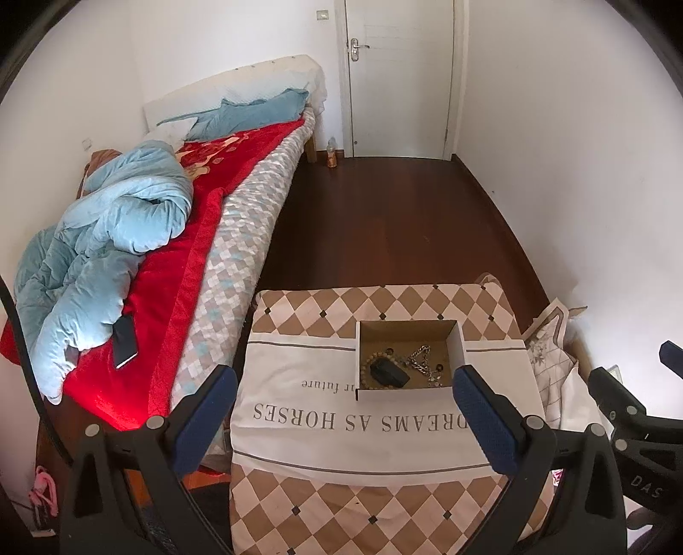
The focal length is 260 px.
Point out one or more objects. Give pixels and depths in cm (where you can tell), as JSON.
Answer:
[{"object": "metal chain", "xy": [421, 357]}, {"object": "wooden bead bracelet", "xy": [368, 357]}, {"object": "phone", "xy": [125, 344], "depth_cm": 42.7}, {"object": "closed door", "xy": [397, 77], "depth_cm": 145.6}, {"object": "blue duvet", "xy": [107, 239]}, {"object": "checked cloth", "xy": [325, 431], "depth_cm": 38.7}]

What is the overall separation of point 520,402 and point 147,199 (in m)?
1.057

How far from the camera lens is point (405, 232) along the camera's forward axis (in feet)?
4.566

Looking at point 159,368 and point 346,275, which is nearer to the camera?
point 159,368

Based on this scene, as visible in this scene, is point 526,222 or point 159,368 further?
point 526,222

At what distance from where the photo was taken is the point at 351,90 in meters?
1.567

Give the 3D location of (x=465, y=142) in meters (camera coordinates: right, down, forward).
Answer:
(0.978, -1.178, 1.692)

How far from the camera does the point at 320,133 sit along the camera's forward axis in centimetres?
186.8

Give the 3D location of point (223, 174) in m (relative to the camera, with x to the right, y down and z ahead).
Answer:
(-0.495, -0.475, 0.925)

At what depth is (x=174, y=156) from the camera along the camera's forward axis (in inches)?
35.02

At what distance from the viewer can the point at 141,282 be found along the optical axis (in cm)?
55.7

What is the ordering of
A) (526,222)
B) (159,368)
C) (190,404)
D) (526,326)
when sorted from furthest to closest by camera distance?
(526,222)
(526,326)
(159,368)
(190,404)

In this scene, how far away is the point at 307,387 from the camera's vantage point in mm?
438

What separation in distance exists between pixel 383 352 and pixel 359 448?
0.181 metres

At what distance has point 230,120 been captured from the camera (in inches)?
55.41

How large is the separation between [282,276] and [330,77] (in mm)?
1557

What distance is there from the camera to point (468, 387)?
0.308 ft

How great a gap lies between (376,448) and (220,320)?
16.18 inches
